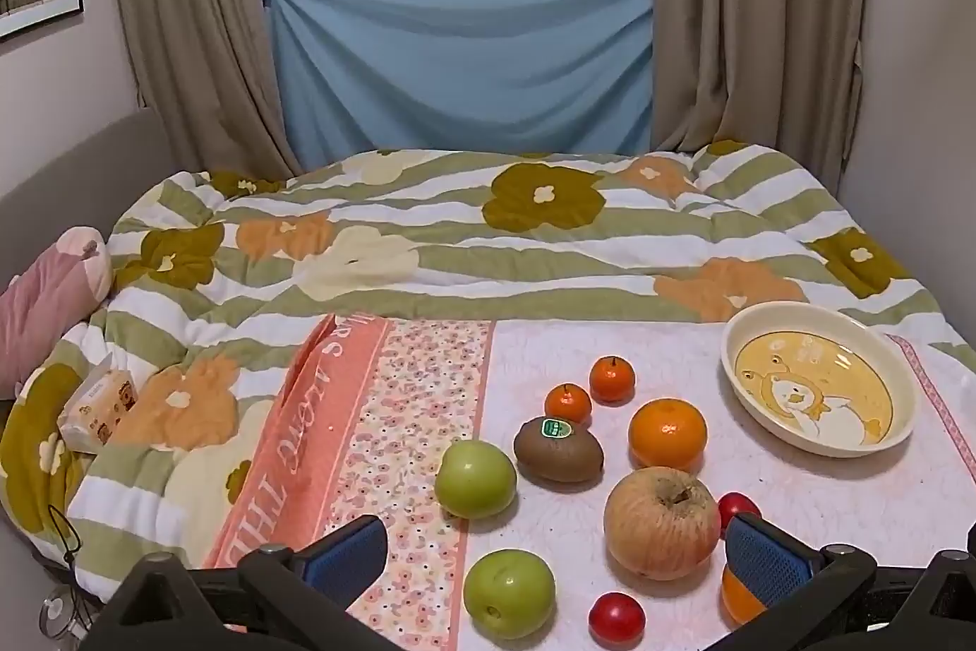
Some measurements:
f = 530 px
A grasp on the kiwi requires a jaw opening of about 1.7 inches.
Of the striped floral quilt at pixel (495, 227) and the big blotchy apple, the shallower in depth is the big blotchy apple.
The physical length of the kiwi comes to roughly 2.6 inches.
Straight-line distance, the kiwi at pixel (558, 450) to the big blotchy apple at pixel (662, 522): 4.0 inches.
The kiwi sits 14.5 inches from the camera.
